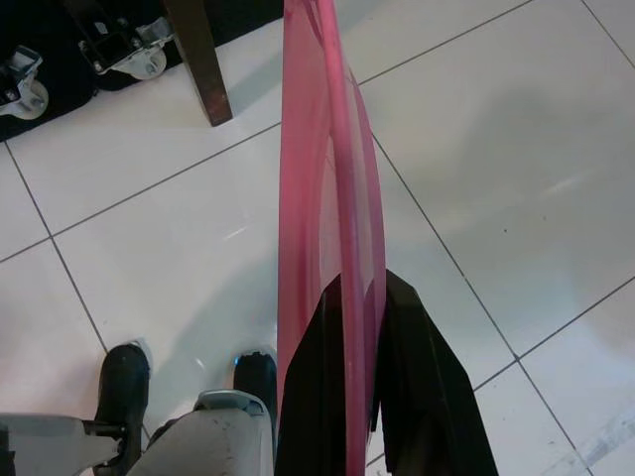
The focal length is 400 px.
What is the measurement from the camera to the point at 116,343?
2.123ft

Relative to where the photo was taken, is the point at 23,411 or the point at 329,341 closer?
the point at 329,341

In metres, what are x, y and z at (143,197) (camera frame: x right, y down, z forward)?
(-0.309, -0.064, 0.699)

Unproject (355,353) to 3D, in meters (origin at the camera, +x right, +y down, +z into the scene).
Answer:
(0.006, 0.020, 0.067)

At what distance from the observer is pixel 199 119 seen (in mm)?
739

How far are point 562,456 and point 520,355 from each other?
175mm

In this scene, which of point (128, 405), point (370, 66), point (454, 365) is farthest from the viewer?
point (370, 66)

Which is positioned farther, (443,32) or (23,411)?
(443,32)

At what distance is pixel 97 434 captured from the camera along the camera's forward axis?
1.634ft

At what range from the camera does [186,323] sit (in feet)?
2.175

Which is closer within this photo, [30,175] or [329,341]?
[329,341]

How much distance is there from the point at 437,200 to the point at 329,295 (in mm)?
668

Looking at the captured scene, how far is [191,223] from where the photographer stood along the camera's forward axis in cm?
69.9

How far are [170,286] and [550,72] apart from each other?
0.863m

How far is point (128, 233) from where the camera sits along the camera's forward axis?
68.4cm

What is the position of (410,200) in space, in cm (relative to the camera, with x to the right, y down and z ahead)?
(16.6, -6.0, 72.2)

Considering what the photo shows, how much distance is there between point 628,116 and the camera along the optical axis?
2.749 ft

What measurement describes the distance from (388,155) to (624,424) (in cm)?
61.4

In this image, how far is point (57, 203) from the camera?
68.3 cm

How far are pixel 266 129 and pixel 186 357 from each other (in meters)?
0.421

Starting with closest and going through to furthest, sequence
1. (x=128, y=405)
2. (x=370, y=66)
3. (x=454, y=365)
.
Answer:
(x=454, y=365)
(x=128, y=405)
(x=370, y=66)

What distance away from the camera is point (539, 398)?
68.2 cm

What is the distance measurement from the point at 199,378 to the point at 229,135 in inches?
16.80
